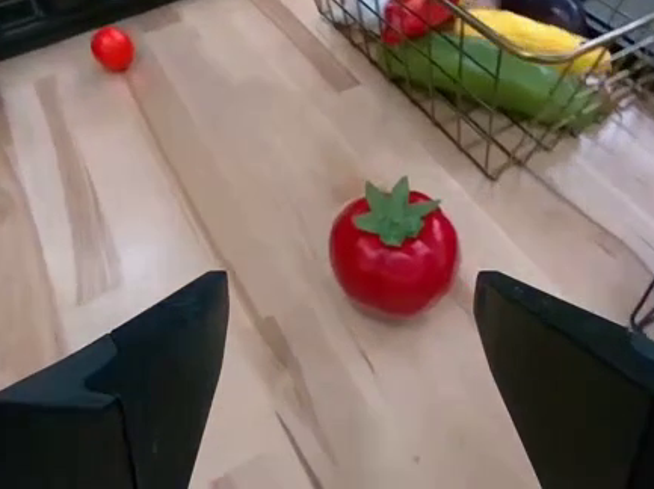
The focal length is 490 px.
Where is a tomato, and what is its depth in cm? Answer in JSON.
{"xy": [391, 233], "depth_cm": 24.1}
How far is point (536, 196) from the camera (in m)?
0.326
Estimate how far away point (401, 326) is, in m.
0.279
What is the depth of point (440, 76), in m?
0.361
